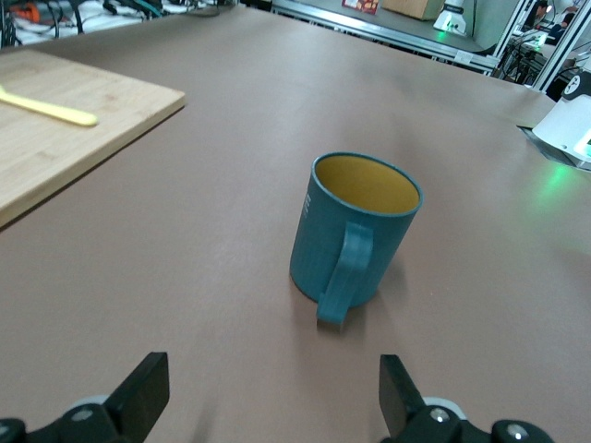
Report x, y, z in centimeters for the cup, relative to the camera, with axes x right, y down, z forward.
3.4, 0.9, 21.2

